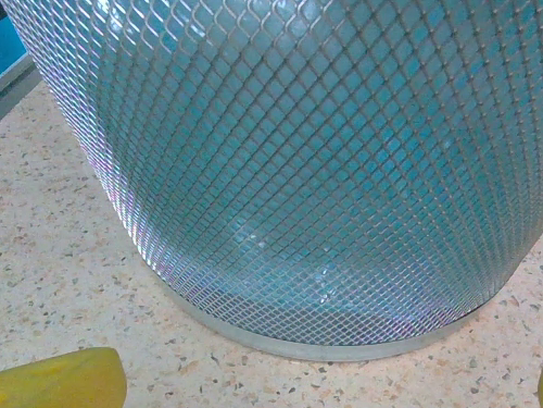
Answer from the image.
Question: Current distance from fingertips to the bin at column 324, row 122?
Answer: 5.4 centimetres

